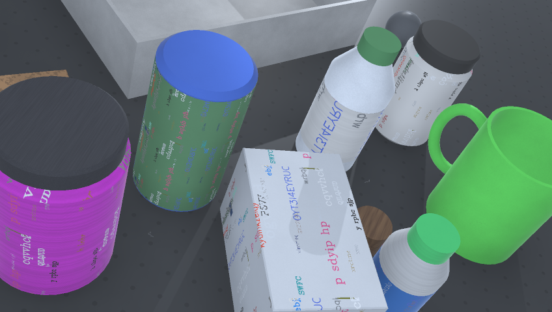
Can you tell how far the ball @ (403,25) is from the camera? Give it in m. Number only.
0.663
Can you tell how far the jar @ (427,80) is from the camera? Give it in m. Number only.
0.522
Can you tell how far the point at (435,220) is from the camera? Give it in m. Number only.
0.395
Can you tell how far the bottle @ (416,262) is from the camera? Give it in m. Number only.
0.390
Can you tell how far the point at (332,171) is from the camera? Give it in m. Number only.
0.432
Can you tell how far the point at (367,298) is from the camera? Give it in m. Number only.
0.370
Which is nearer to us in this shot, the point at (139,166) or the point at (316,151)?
point at (139,166)
